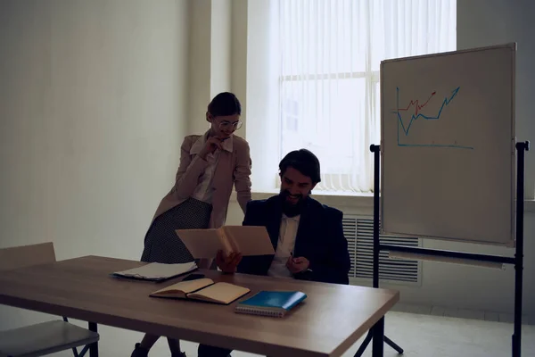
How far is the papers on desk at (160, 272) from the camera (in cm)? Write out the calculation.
Opposite edges: (114, 272), (192, 271)
Physical size ≈ 29.4 cm
Size in pixels = √((192 - 114)² + (272 - 271)²) = 78 px
Focal length ≈ 530 px
Distance from the camera = focal length · physical size / size in pixels = 530 · 29.4 / 78 = 199.8 cm
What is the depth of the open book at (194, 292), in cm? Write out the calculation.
Opposite edges: (149, 295), (250, 290)
Physical size ≈ 31.6 cm
Size in pixels = √((250 - 149)² + (295 - 290)²) = 101 px
Distance from the camera = focal length · physical size / size in pixels = 530 · 31.6 / 101 = 165.8 cm
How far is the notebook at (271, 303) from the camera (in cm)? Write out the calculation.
Opposite edges: (238, 302), (300, 303)
Physical size ≈ 17.4 cm
Size in pixels = √((300 - 238)² + (303 - 302)²) = 62 px
Distance from the camera = focal length · physical size / size in pixels = 530 · 17.4 / 62 = 148.7 cm
